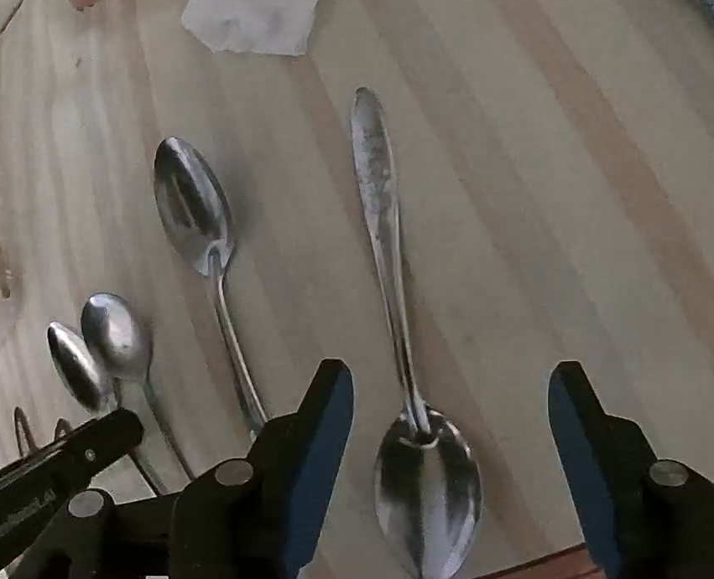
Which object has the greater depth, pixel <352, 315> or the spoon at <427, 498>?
pixel <352, 315>
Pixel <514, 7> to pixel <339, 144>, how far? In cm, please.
7.5
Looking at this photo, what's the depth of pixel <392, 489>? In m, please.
0.151
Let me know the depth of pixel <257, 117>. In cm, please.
18.9
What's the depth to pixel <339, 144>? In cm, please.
17.2
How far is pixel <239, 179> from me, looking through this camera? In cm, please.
19.2
